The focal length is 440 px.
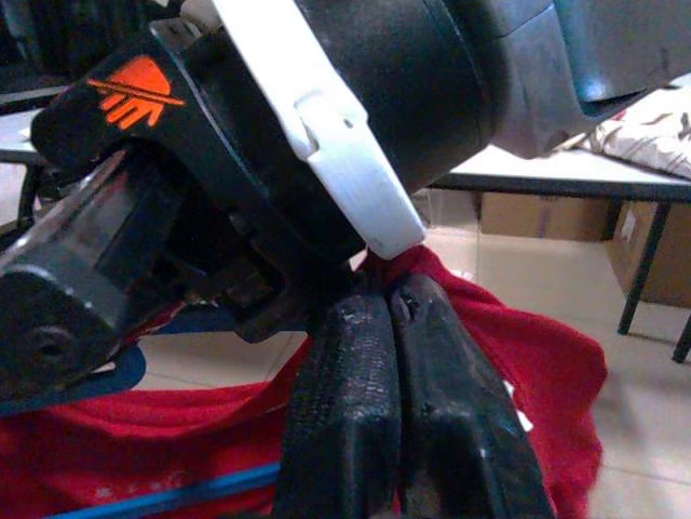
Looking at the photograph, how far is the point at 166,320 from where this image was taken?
9.6 cm

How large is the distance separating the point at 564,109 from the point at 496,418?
0.061 meters

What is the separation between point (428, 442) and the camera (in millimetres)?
59

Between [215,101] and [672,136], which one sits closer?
[215,101]

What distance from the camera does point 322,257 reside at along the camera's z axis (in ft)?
0.300

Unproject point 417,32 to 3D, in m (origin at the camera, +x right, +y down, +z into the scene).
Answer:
(0.012, -0.041, 0.079)

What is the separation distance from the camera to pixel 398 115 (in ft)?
0.277

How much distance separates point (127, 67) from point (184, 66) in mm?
11

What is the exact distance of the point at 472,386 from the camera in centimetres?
6.1

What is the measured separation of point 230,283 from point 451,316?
1.90 inches

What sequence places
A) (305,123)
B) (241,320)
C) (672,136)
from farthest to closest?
1. (672,136)
2. (241,320)
3. (305,123)

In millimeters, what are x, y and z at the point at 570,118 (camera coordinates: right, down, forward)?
(44, -28, 87)

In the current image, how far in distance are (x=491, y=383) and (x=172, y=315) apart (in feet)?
0.223

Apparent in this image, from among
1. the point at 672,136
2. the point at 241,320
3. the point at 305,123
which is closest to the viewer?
the point at 305,123

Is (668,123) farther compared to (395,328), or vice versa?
(668,123)

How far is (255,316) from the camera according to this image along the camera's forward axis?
10.0cm

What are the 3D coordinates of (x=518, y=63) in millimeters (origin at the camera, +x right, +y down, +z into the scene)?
(31, -36, 81)

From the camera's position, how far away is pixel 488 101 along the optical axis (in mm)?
87

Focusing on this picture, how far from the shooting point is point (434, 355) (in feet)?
0.217

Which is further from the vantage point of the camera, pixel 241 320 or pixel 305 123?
pixel 241 320

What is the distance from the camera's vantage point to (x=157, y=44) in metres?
0.077
